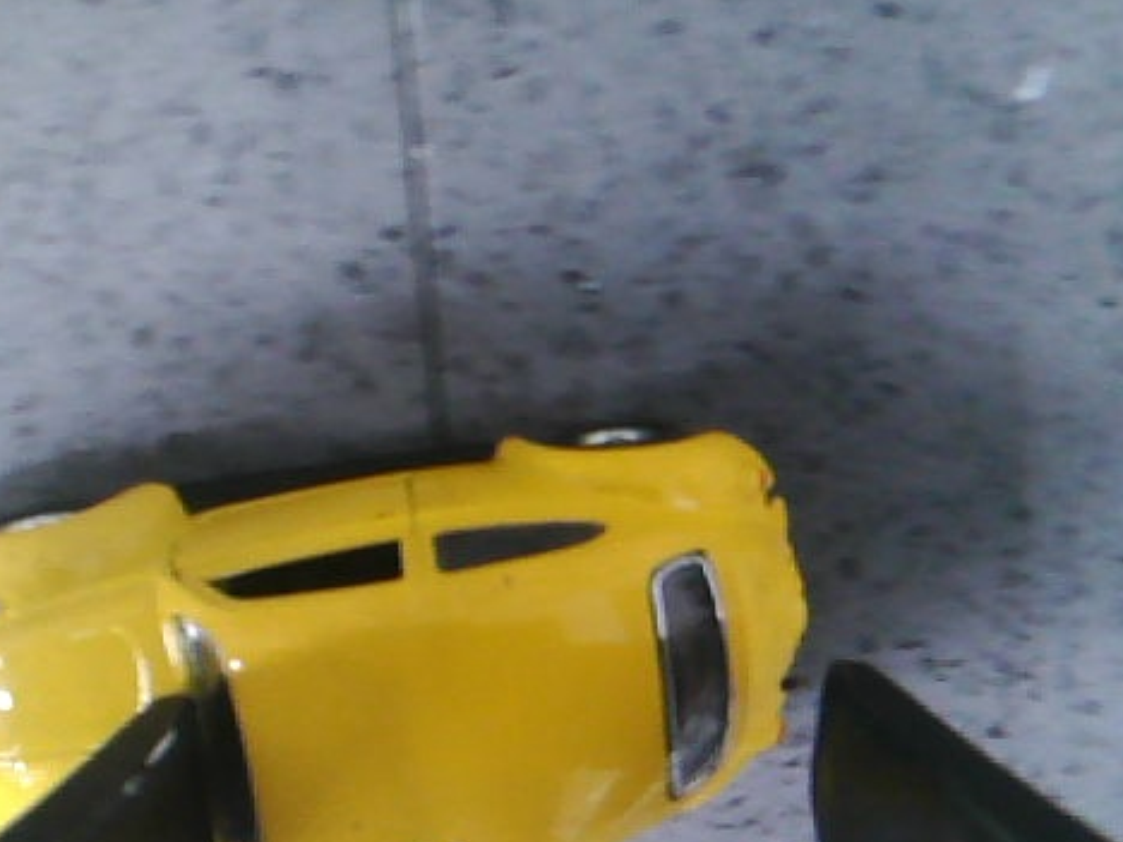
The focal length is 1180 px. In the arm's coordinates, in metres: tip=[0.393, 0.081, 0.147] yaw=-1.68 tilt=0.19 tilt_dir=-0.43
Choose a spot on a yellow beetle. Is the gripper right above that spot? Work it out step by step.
Yellow beetle: at (495, 665)
Spot straight below the gripper: (531, 771)
Gap right in the image ≈ -0.003 m
Gap up in the image ≈ 0.012 m
Image right, in the arm's axes = (cos(yaw), sin(yaw)) = (cos(-1.68), sin(-1.68)) = (-0.109, -0.994)
Image up, in the arm's axes = (-sin(yaw), cos(yaw)) = (0.994, -0.109)
Move = gap right × image right + gap up × image up = -0.003 × (-0.109, -0.994) + 0.012 × (0.994, -0.109) = (0.012, 0.002) m
Target = tip + move = (0.393, 0.081) + (0.012, 0.002) = (0.405, 0.083) m
Distance to move = √(0.012² + 0.002²) = 0.012 m
Lined up (within 0.02 m)? 0.012 < 0.02, so yes
